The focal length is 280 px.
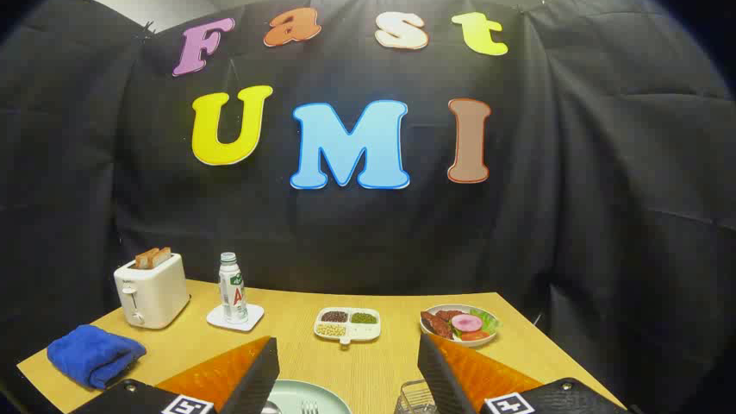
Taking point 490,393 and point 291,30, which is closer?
point 490,393

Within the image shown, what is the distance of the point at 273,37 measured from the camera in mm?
602

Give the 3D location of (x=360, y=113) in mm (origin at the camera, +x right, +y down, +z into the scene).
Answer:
(-13, -245, 612)

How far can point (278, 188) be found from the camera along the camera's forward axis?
0.629 m

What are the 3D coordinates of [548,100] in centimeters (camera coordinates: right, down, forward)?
(47.1, -32.5, 57.2)

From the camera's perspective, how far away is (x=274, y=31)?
60.0 centimetres

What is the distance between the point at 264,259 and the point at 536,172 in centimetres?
71.3

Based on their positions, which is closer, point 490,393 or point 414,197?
point 490,393

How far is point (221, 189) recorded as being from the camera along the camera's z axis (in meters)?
0.632

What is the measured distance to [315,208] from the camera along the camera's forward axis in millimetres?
631

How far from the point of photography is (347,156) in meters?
0.617

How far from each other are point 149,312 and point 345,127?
603 millimetres

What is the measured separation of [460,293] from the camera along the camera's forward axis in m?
0.651

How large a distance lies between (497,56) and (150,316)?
103.8 centimetres

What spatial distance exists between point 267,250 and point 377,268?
0.874 ft

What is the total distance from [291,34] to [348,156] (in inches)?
16.90

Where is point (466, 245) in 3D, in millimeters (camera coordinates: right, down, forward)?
(235, 100, 635)

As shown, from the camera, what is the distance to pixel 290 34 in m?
0.599

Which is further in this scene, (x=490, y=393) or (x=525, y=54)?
(x=525, y=54)

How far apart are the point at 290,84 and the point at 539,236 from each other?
737mm

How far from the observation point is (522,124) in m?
0.605
